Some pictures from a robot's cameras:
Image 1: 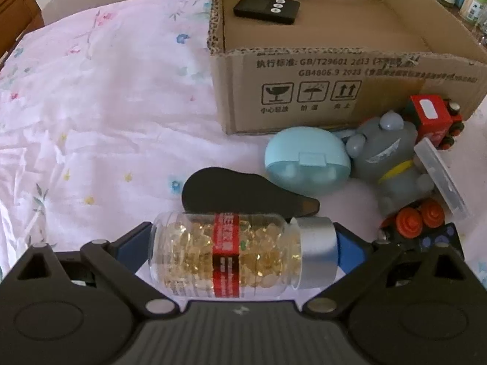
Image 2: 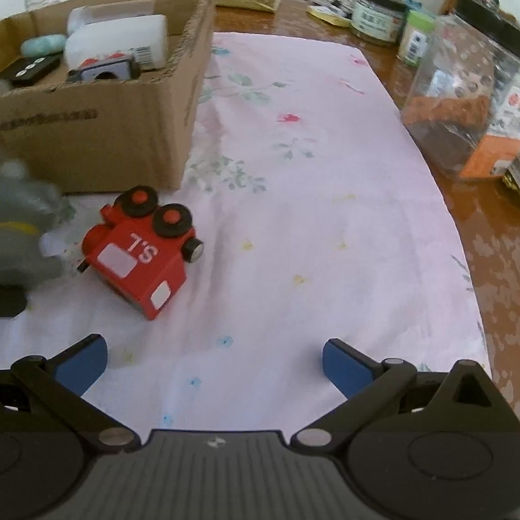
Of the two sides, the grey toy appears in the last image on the left.
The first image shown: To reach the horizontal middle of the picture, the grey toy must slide left.
